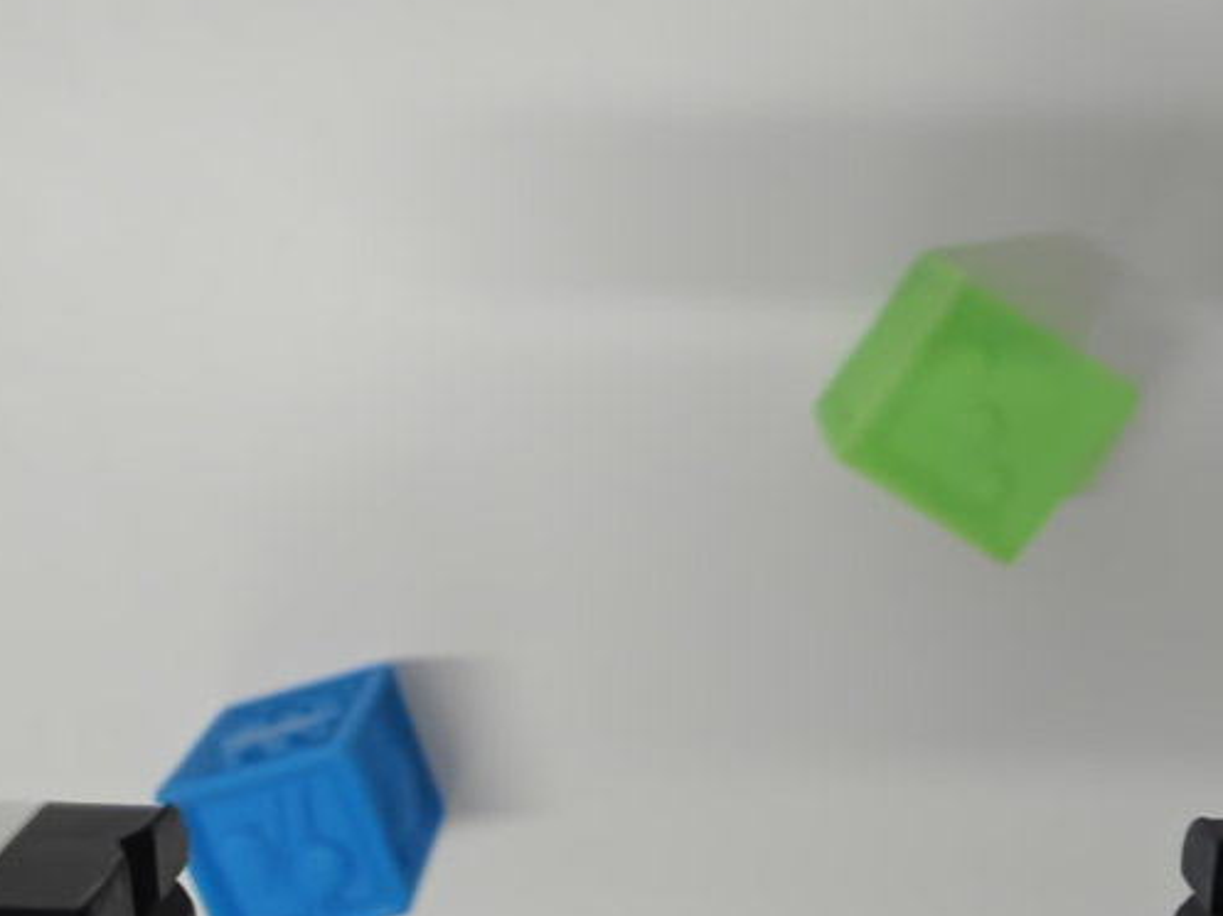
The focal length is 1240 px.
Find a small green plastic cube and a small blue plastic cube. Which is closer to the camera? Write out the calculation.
Small green plastic cube: pixel (963, 407), depth ≈ 30.4 cm
Small blue plastic cube: pixel (306, 794), depth ≈ 33.6 cm
Compare the depths: 30.4 < 33.6
Closer to the camera: small green plastic cube
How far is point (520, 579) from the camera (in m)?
0.373
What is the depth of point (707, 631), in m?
0.378
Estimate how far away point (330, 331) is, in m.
0.351
